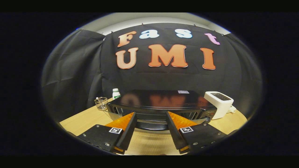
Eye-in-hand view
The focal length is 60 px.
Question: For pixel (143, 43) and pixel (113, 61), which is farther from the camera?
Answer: Pixel (113, 61).

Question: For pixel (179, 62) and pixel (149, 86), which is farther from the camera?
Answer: Pixel (149, 86).

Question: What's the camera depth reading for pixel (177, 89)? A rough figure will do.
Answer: 53 cm.

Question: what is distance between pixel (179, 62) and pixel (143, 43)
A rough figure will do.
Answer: 41 cm.

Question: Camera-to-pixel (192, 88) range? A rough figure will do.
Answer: 48 cm.

